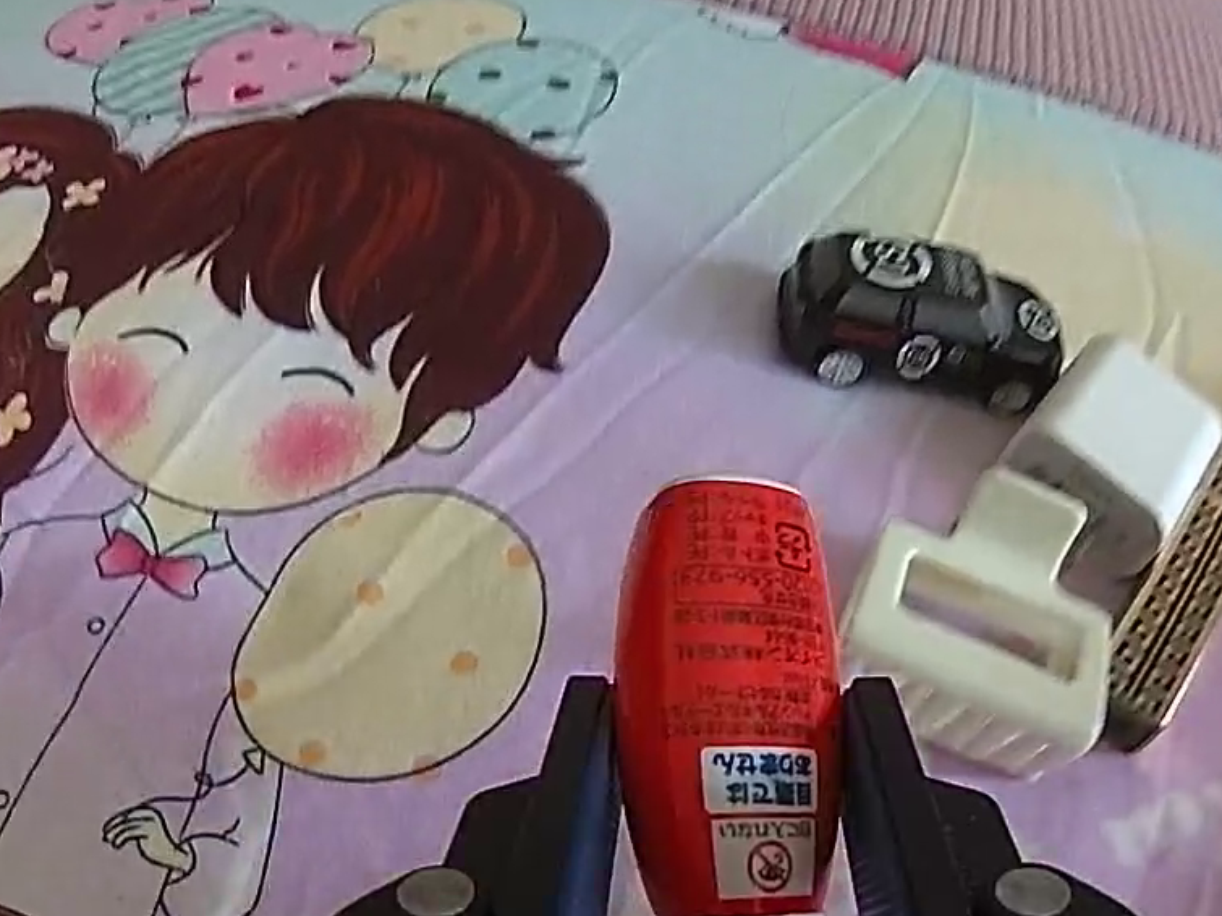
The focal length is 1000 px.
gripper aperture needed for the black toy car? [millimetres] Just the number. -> 34
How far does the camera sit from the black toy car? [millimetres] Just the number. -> 224
